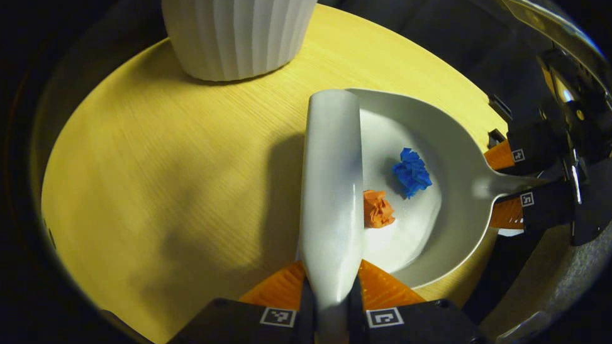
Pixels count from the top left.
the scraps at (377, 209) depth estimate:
16.0 cm
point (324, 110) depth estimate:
12.8 cm
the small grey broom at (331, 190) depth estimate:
11.0 cm
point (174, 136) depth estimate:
17.2 cm
